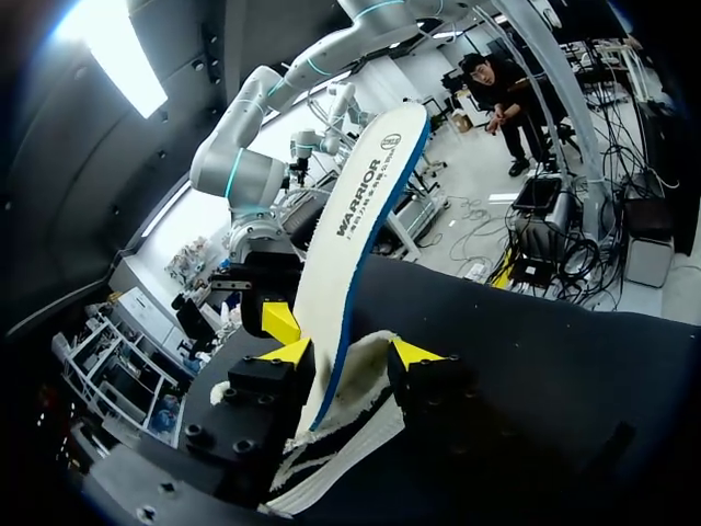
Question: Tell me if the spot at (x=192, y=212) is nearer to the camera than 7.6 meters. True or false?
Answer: true

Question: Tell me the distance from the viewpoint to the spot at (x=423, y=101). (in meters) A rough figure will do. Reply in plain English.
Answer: Close to 4.7 meters.

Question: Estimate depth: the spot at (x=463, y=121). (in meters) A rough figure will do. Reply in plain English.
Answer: That's 3.2 meters.

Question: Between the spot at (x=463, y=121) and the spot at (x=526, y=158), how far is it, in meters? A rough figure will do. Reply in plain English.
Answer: It comes to 2.3 meters.

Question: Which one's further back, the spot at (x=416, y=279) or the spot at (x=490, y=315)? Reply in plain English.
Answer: The spot at (x=416, y=279) is further away.

